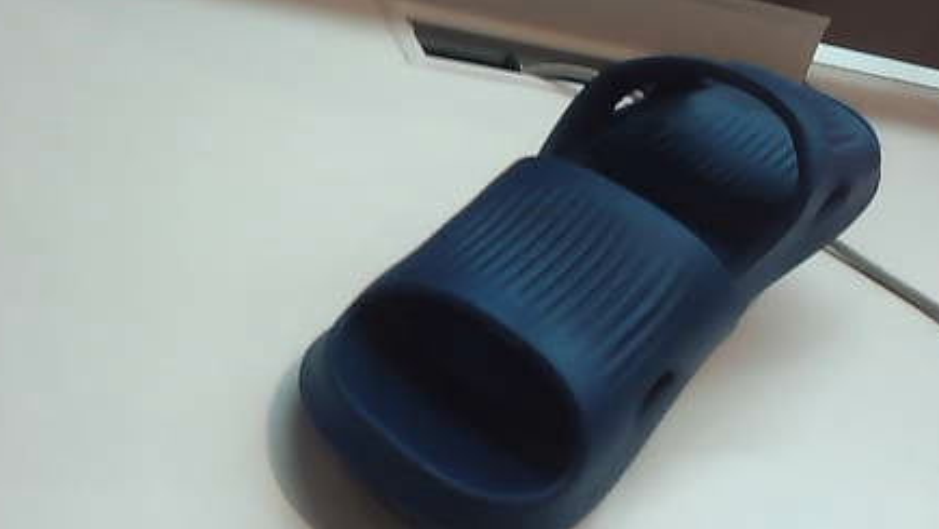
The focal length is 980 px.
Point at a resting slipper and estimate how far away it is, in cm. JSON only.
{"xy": [488, 385], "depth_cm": 32.5}
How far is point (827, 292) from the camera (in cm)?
53.4
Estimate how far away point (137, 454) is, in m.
0.298
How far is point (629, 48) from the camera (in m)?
0.754
